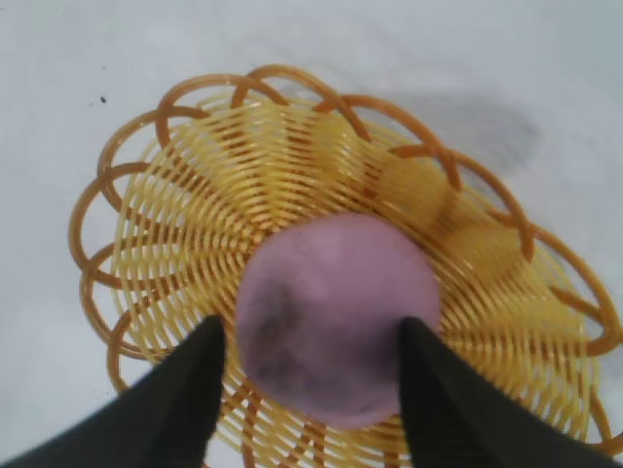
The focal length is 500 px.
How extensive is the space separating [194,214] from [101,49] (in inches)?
3.42

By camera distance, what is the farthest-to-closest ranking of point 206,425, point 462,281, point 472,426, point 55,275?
1. point 55,275
2. point 462,281
3. point 206,425
4. point 472,426

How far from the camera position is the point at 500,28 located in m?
0.167

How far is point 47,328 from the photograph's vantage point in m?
0.234

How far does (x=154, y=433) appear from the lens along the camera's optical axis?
0.236 feet

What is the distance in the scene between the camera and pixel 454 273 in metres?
0.155

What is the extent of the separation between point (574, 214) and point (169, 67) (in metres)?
0.158

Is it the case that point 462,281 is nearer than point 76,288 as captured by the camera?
Yes

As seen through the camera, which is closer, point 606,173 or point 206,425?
point 206,425

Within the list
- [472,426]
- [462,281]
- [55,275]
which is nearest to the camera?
[472,426]

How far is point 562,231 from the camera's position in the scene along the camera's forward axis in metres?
0.168

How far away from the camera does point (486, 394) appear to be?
88 mm

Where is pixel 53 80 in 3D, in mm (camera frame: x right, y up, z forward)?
(-110, 60, 213)

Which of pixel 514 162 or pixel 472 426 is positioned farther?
pixel 514 162

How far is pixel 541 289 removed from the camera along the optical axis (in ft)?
0.461

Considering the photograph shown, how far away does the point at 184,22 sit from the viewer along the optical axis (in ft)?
0.634

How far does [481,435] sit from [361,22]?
0.142 m

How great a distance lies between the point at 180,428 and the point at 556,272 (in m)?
0.133

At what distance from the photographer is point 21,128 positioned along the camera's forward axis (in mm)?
218

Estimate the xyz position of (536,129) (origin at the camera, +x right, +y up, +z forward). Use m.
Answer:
(0.074, 0.031, 0.168)

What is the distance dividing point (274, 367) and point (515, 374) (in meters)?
0.077

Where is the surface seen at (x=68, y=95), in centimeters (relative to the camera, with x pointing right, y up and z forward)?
(-10.3, 5.4, 21.2)

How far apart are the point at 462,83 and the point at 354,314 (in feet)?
0.304
